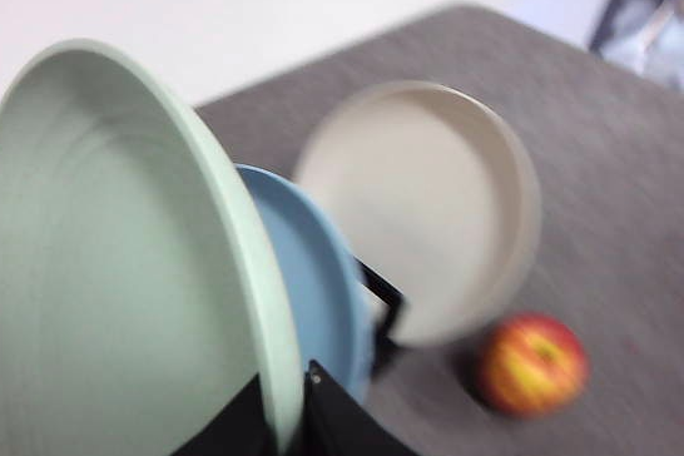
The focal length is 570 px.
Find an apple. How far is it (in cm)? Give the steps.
Location: (535, 370)
Edge pixels: (511, 414), (558, 321)
Size in pixels = sqrt((558 - 511)^2 + (414 - 321)^2) = 104 px
True size ≈ 7.7 cm
Distance from the camera = focal length * true size / size in pixels = 570 * 7.7 / 104 = 42.2 cm
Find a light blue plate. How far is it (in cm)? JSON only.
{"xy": [317, 264], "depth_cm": 32.4}
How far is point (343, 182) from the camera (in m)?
0.471
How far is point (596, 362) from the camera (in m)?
0.476
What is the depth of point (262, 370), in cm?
10.1
